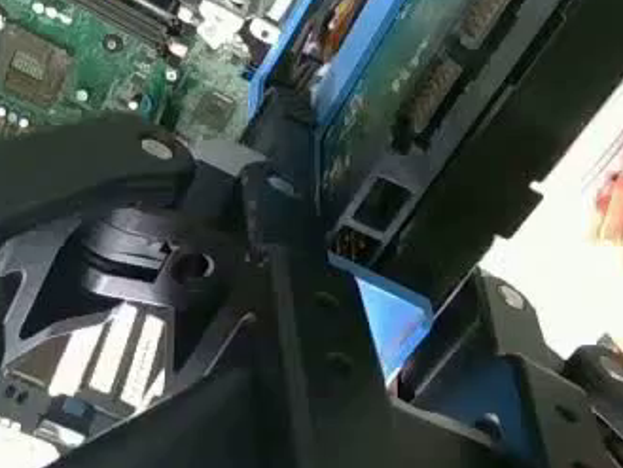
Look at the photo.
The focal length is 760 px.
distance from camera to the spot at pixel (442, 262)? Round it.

About 12 cm.

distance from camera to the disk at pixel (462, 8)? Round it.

About 10 cm.

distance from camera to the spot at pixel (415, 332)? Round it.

About 12 cm.

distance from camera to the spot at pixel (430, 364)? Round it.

About 12 cm.

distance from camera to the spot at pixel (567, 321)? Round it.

About 57 cm.

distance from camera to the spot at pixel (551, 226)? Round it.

About 52 cm.

